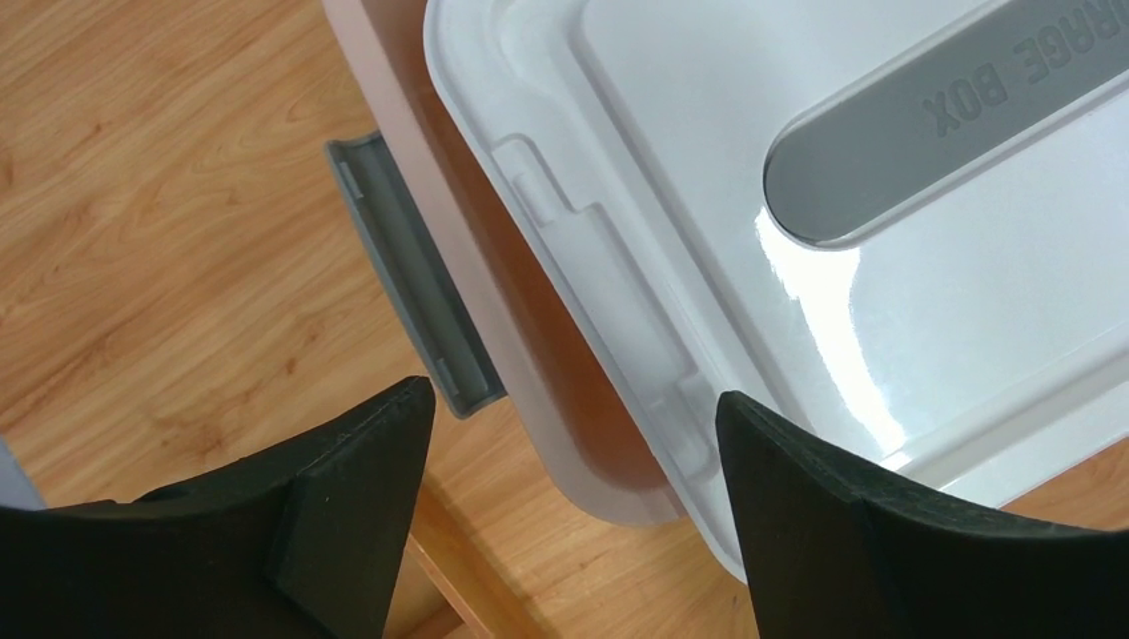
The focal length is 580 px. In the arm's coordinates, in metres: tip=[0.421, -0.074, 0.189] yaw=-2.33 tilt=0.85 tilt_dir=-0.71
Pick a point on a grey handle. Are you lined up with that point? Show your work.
Grey handle: pixel (397, 240)
Where the gripper would land, going straight down: (580, 379)
Gap right in the image ≈ -0.062 m
Gap up in the image ≈ 0.045 m
Image right, in the arm's axes = (cos(yaw), sin(yaw)) = (cos(-2.33), sin(-2.33)) = (-0.688, -0.725)
Image up, in the arm's axes = (-sin(yaw), cos(yaw)) = (0.725, -0.688)
Move = gap right × image right + gap up × image up = -0.062 × (-0.688, -0.725) + 0.045 × (0.725, -0.688) = (0.075, 0.014) m
Goal = tip + move = (0.421, -0.074) + (0.075, 0.014) = (0.496, -0.060) m
Length of the move = √(0.075² + 0.014²) = 0.076 m
Lined up (within 0.02 m)? 0.076 ≥ 0.02, so no
